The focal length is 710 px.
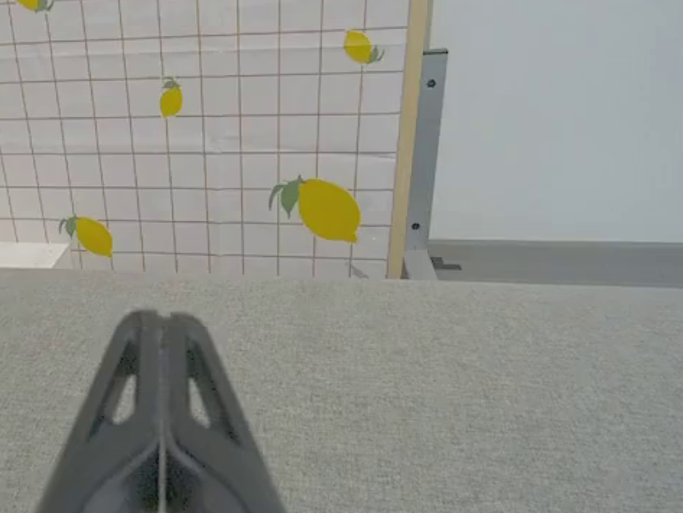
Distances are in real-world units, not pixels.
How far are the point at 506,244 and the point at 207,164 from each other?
1.643 ft

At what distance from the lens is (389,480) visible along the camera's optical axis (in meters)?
0.302

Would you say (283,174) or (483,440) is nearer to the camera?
(483,440)

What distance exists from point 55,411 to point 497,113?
90.6 cm

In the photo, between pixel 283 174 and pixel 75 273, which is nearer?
pixel 75 273

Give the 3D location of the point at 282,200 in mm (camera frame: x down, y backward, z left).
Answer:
(-75, -976, 79)

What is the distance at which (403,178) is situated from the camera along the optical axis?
0.965 m

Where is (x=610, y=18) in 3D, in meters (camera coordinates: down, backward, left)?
(-0.310, -1.054, -0.337)

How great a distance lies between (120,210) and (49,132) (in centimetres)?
14.8

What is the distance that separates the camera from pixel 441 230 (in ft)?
3.914

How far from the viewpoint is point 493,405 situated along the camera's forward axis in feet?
1.168

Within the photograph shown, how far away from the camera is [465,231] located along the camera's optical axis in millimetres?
1193

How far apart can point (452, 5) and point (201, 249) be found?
0.471 meters

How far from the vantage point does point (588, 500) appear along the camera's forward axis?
30.7cm

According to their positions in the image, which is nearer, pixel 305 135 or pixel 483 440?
pixel 483 440

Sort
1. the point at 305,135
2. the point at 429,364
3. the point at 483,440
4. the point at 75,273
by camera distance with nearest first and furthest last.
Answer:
the point at 483,440
the point at 429,364
the point at 75,273
the point at 305,135

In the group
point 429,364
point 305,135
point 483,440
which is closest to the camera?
point 483,440

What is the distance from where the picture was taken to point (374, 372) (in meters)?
0.372

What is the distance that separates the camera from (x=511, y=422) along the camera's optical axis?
34.5 cm

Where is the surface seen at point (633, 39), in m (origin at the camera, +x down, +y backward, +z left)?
(-0.284, -1.070, -0.369)

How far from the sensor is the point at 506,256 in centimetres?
121.4

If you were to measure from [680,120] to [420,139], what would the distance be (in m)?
0.337

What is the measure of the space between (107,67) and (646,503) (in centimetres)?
78.9
